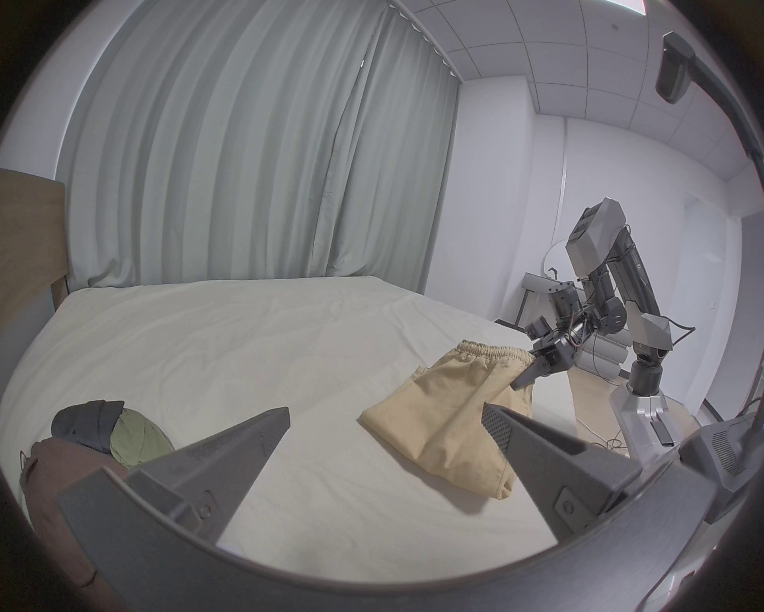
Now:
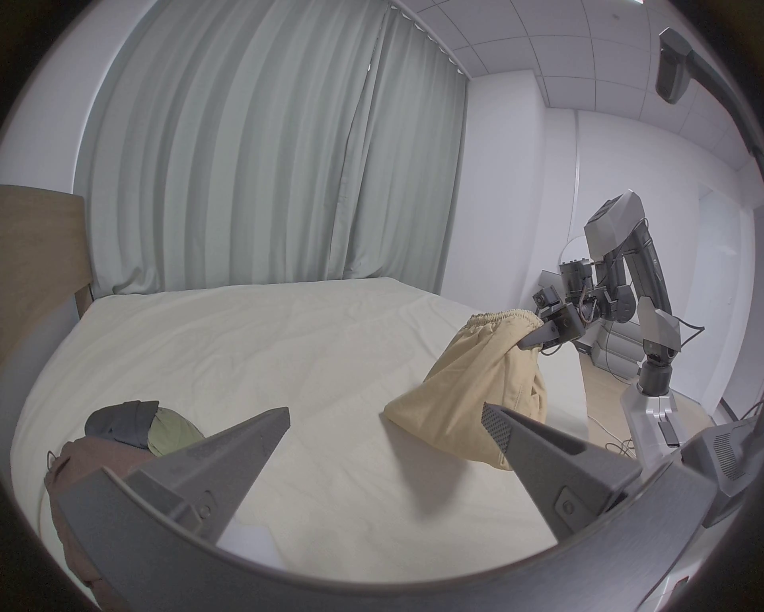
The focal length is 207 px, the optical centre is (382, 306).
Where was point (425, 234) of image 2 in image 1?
[410, 234]
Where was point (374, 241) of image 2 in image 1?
[358, 238]
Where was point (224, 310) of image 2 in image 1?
[199, 306]
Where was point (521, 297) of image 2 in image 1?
[504, 298]
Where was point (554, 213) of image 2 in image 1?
[539, 217]
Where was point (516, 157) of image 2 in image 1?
[504, 161]
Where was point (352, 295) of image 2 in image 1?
[334, 292]
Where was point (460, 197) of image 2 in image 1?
[447, 198]
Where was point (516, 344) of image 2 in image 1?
moved
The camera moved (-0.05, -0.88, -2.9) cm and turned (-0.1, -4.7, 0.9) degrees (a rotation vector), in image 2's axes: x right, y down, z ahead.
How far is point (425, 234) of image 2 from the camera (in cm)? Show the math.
Same point in image 1: (410, 234)
Lens distortion: small
Without the rotation = (410, 234) rotated by (0.1, 4.7, -0.9) degrees = (426, 232)
Disparity in y = 232 - 234 = -2 px, too small to triangulate
Estimated depth ≈ 187.3 cm
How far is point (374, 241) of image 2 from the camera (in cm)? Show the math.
Same point in image 1: (358, 238)
Lens distortion: small
Without the rotation = (358, 238) rotated by (0.1, 4.7, -0.9) degrees = (374, 238)
Disparity in y = 238 - 241 = -3 px, too small to triangulate
Estimated depth ≈ 152.0 cm
